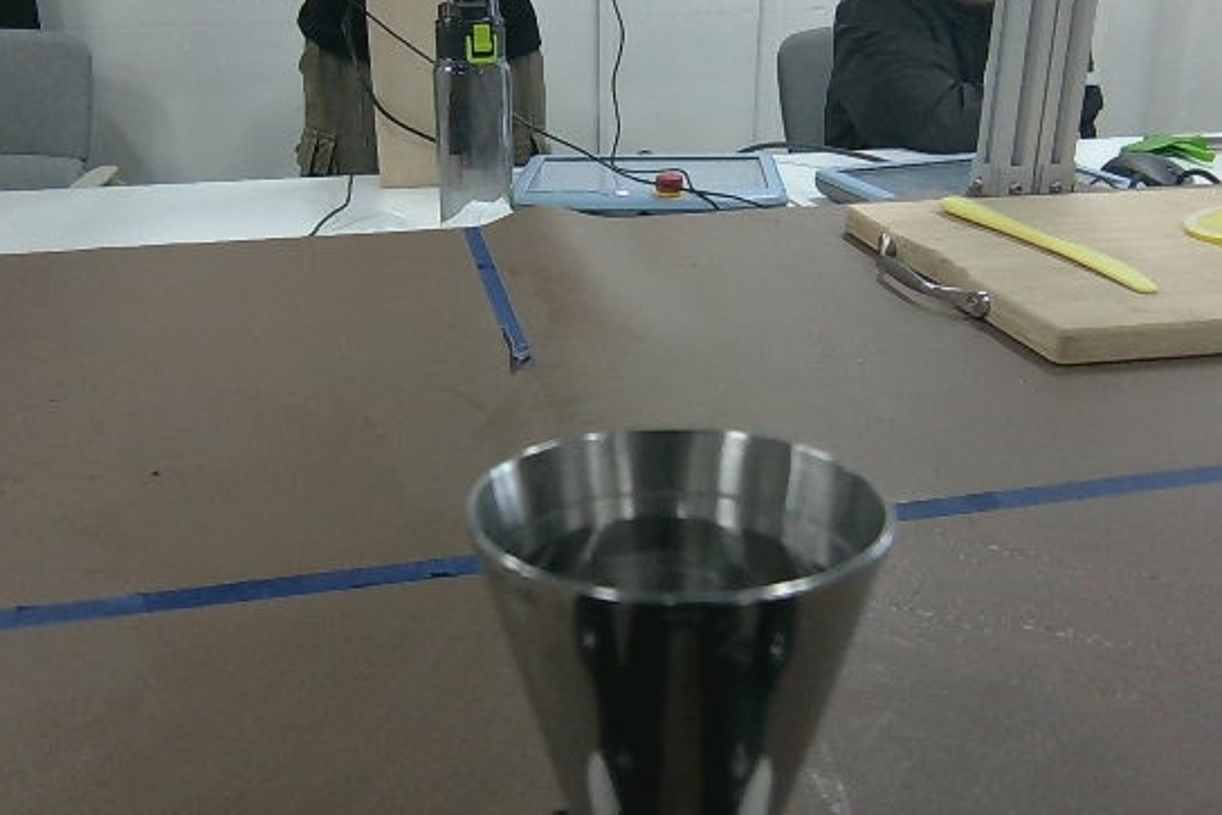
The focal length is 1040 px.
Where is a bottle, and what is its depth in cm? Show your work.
Position in the image: (470, 70)
Edge pixels: (469, 1), (477, 203)
Apparent size = √((477 − 469)² + (203 − 1)²) = 202 px
Physical size ≈ 17.5 cm
Depth = focal length × physical size / apparent size = 1040 × 17.5 / 202 = 90.1 cm
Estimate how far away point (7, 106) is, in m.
2.084
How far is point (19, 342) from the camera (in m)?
0.503
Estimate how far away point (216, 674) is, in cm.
27.4
